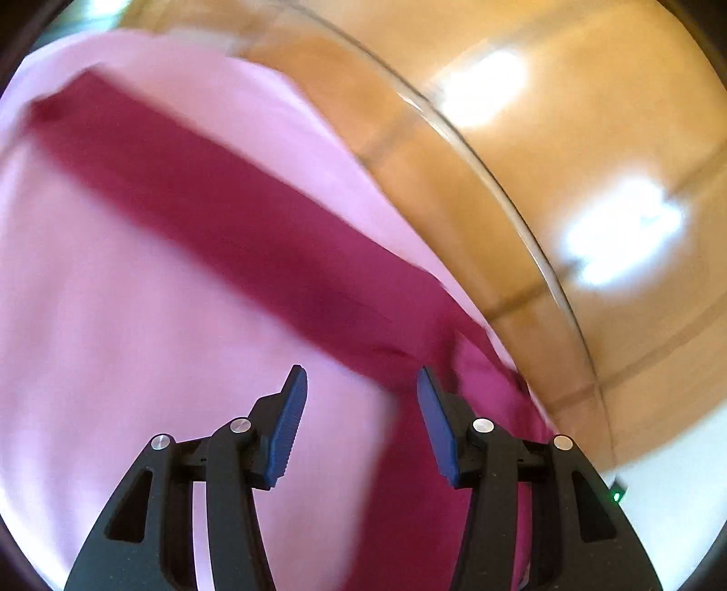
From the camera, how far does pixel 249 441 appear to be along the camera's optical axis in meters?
0.070

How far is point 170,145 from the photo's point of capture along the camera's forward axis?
156 millimetres

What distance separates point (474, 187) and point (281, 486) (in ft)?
1.575

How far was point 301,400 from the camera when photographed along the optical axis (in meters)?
0.102

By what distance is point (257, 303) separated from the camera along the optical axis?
163 millimetres

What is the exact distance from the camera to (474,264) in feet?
1.644

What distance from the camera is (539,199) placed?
1.283 ft

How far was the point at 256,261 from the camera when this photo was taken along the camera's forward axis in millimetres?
170

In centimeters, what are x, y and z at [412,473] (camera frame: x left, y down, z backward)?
(-3.6, 12.3, -17.2)

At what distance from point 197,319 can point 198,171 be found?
0.384 ft

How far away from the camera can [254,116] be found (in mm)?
261

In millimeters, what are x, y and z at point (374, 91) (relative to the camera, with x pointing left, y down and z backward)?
(-20, -352, -374)

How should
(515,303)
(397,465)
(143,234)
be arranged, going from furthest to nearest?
(515,303) → (397,465) → (143,234)

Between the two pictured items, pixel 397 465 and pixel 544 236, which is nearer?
pixel 397 465

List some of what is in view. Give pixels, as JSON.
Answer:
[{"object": "pink bedspread", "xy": [114, 341]}, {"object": "garment", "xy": [255, 237]}]

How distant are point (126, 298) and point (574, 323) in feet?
2.305

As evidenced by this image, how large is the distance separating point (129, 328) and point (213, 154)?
156 mm

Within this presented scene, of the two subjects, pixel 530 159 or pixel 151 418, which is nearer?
pixel 151 418
